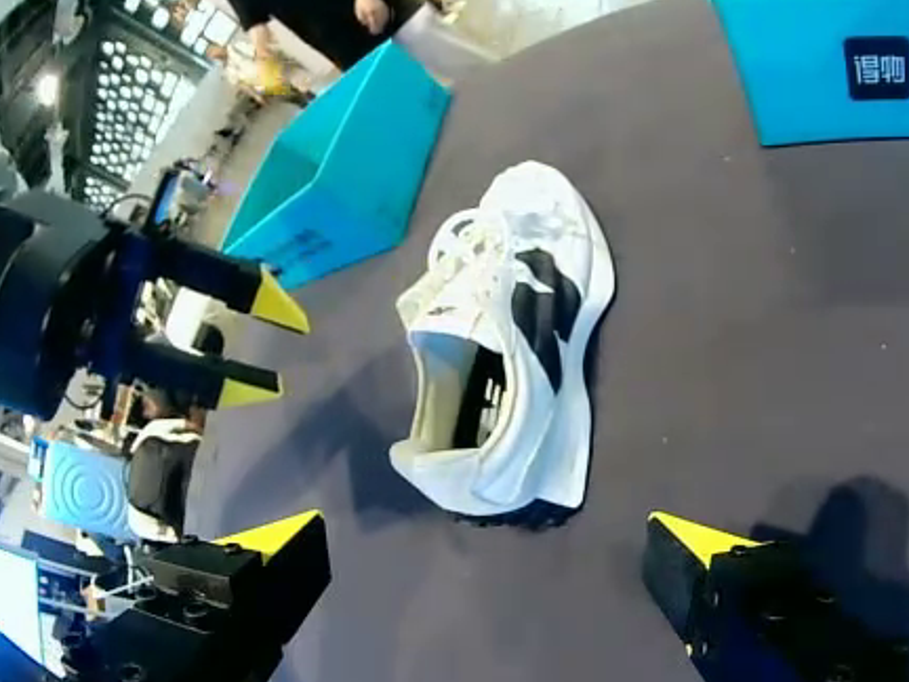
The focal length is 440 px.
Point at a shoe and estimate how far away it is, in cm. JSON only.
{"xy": [512, 295], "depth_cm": 26.2}
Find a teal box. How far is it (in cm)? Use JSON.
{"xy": [329, 198], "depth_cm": 44.7}
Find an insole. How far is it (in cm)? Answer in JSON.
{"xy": [485, 390], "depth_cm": 30.7}
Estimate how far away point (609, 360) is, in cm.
30.5
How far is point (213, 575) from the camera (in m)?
0.06
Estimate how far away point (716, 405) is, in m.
0.25
